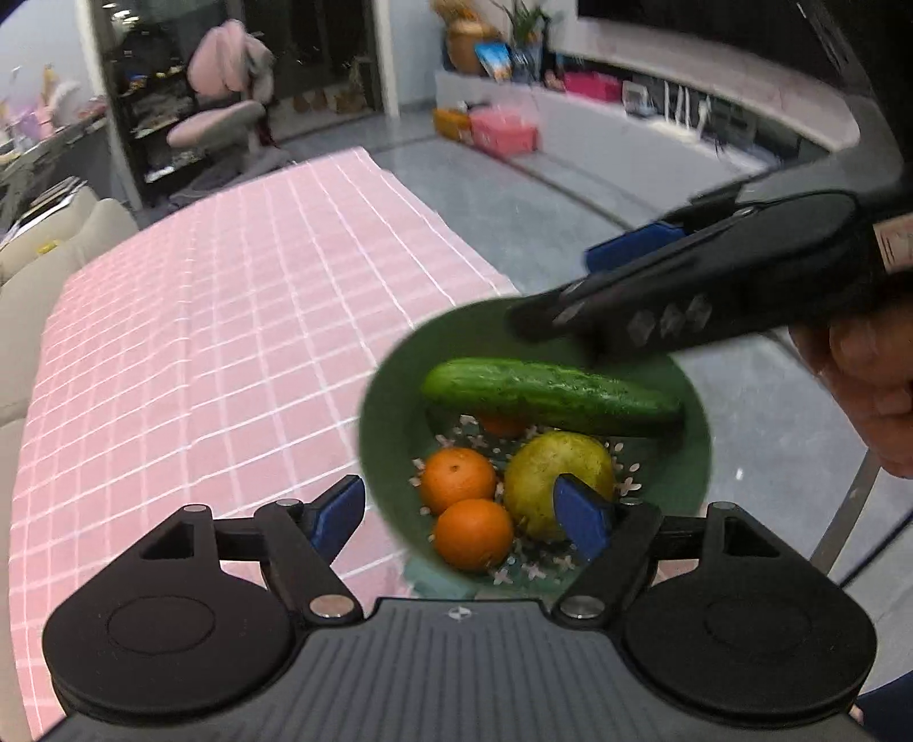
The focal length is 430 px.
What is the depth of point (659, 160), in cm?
123.0
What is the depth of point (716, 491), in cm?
66.7
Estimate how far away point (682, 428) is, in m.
0.222
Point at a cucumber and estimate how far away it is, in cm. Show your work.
Pixel: (548, 394)
Edges: (548, 425), (558, 366)
Apparent span = √((558 − 548)² + (425 − 366)²) = 60 px
Physical span ≈ 3.4 cm
Depth = focal length × physical span / apparent span = 430 × 3.4 / 60 = 24.4 cm
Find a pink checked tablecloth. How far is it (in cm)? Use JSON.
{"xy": [200, 343], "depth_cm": 38.1}
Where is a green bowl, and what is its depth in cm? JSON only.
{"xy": [388, 394], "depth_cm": 24.4}
